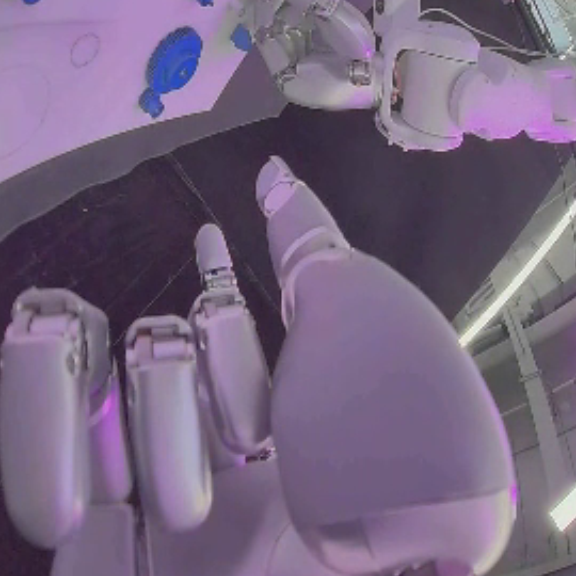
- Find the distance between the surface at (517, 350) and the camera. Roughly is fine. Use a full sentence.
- The depth of the surface at (517, 350) is 7 feet.
